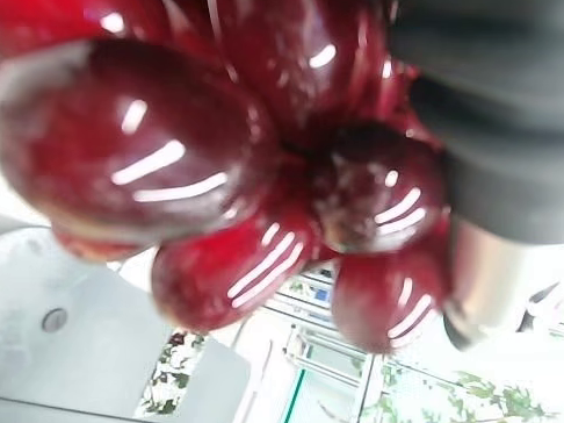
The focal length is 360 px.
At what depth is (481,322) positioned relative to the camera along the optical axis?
0.08 meters

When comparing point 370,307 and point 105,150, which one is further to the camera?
point 370,307

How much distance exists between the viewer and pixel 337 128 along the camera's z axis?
0.07 m

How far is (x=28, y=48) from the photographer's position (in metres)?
0.06

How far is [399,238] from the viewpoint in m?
0.07

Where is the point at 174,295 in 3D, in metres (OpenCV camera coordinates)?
(-0.022, 0.017, 0.077)

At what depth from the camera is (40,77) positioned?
0.06 m

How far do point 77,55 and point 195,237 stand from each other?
3.3 centimetres

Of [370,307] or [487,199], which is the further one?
[370,307]

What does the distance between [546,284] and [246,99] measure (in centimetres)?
6.6

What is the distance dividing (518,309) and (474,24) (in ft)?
0.19

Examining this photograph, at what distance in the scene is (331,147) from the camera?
0.226 ft

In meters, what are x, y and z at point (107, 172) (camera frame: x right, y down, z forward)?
(-0.024, -0.005, 0.055)

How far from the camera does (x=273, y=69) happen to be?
65mm

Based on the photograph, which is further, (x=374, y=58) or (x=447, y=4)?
(x=374, y=58)

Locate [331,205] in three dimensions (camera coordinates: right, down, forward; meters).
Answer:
(0.010, -0.001, 0.069)

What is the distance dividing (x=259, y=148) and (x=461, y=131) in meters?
0.03

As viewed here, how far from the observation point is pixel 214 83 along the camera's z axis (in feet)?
0.20

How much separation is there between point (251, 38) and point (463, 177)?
43mm

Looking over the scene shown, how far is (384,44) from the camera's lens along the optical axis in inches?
2.44
